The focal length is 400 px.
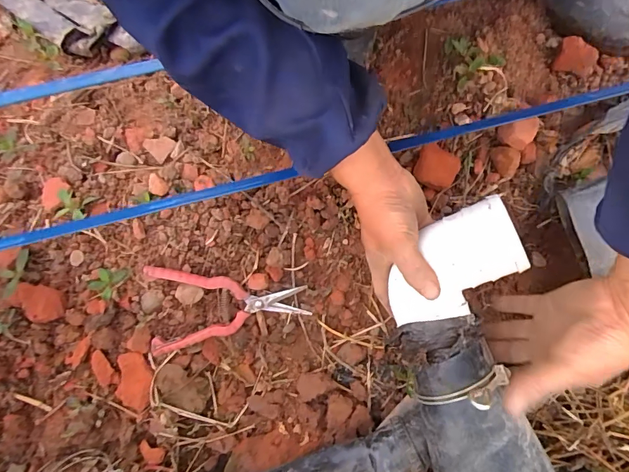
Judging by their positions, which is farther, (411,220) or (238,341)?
(238,341)

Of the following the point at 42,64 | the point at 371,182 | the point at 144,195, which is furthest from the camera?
the point at 42,64

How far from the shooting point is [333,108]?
328mm

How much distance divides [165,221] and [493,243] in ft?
1.17

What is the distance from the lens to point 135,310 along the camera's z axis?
49.0 cm

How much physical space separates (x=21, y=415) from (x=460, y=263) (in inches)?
20.49

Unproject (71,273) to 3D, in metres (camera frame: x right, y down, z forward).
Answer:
(-0.285, 0.045, 0.498)

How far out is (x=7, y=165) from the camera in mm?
548

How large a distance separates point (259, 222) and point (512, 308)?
0.959ft

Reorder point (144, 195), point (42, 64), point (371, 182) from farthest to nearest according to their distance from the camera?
point (42, 64), point (144, 195), point (371, 182)

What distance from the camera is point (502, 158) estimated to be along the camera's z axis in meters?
0.47

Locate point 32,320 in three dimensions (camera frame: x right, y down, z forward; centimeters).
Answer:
(-31.9, 9.6, 48.3)

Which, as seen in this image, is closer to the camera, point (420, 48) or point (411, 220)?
point (411, 220)

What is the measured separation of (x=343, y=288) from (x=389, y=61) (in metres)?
0.30

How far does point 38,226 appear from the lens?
50.1 centimetres

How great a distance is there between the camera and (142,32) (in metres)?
0.32

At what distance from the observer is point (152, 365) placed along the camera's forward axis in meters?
0.48

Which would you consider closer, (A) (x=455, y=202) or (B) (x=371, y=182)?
(B) (x=371, y=182)

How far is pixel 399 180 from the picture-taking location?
36.6 centimetres

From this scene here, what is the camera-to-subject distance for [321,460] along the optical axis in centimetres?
41.0

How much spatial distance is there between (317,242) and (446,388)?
0.750ft

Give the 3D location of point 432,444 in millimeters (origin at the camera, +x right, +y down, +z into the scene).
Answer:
(107, 188, 355)

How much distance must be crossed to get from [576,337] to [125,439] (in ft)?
1.60
